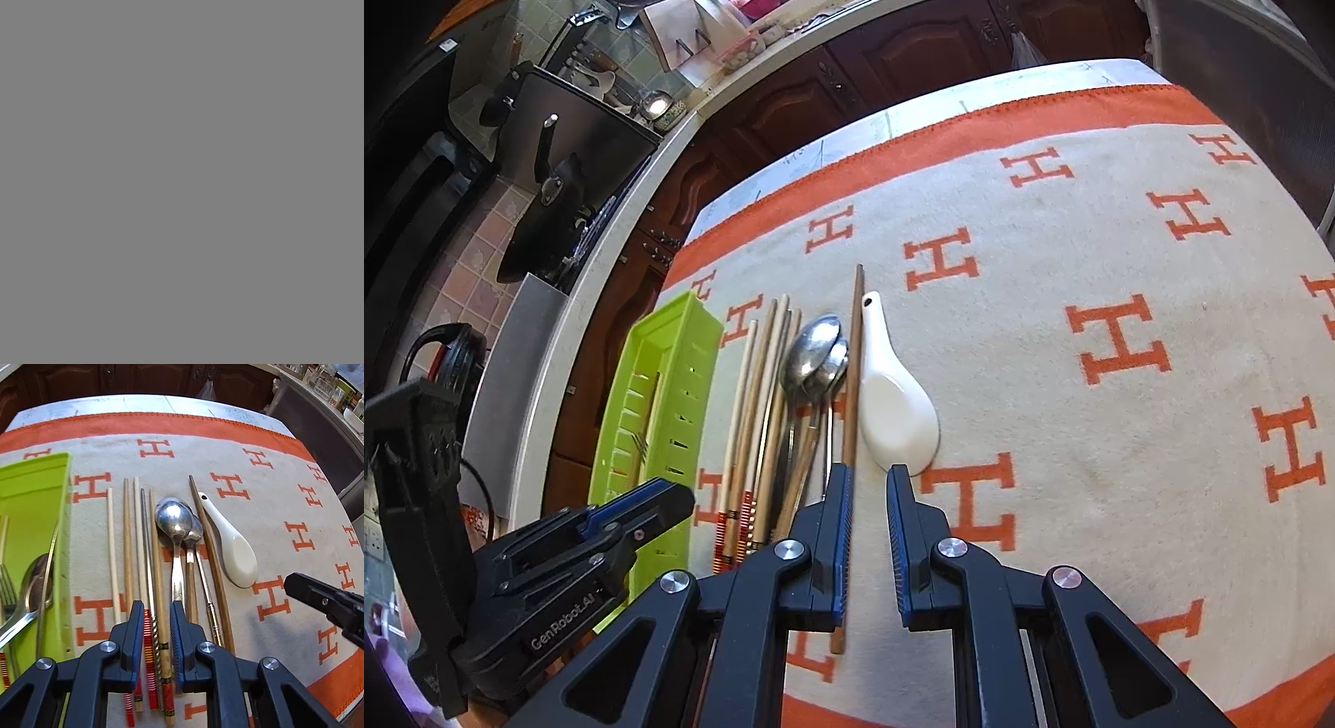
Please tell me whether the fork seen at column 5, row 586 or the worktop seen at column 306, row 489 is farther from the camera.
Of the fork seen at column 5, row 586 and the worktop seen at column 306, row 489, the more remote from the camera is the worktop.
What is the distance between the camera and the spot at column 208, row 391?
The z-distance from the camera to the spot at column 208, row 391 is 28.6 inches.
What's the distance between the fork seen at column 5, row 586 and the metal spoon seen at column 38, row 583?
The distance separating the fork seen at column 5, row 586 and the metal spoon seen at column 38, row 583 is roughly 1.8 inches.
The metal spoon seen at column 38, row 583 is how far from the camera?
The z-distance from the camera to the metal spoon seen at column 38, row 583 is 5.8 inches.
How far back from the lens is the loose chopsticks seen at column 146, row 543?
In this image, the depth of the loose chopsticks seen at column 146, row 543 is roughly 8.0 inches.
What's the depth to the spot at column 141, row 542?
Measured from the camera, the spot at column 141, row 542 is 7.9 inches away.
At what distance from the camera does the spot at column 120, row 422 appear?
In this image, the depth of the spot at column 120, row 422 is roughly 11.5 inches.
Tell me the distance from the camera to the spot at column 2, row 473.
The image puts the spot at column 2, row 473 at a depth of 6.4 inches.
